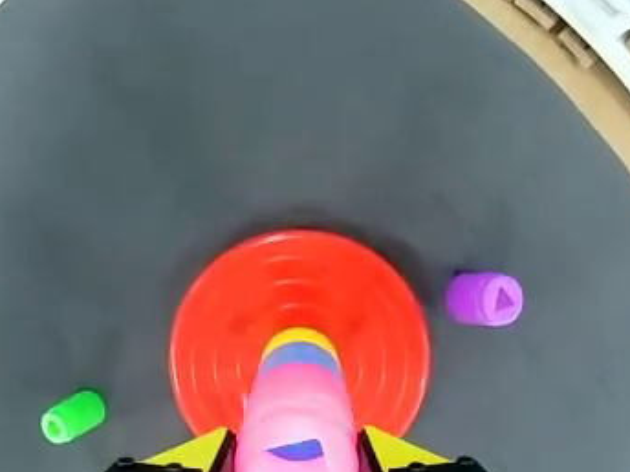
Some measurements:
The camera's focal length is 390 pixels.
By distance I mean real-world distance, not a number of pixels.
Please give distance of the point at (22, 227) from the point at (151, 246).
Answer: approx. 12.5 centimeters
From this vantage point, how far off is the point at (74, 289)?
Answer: approx. 24.8 centimeters
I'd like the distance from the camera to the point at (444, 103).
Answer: approx. 28.0 centimeters
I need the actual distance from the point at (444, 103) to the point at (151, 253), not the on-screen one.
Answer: approx. 24.4 centimeters
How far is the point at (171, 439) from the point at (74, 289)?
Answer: approx. 13.3 centimeters
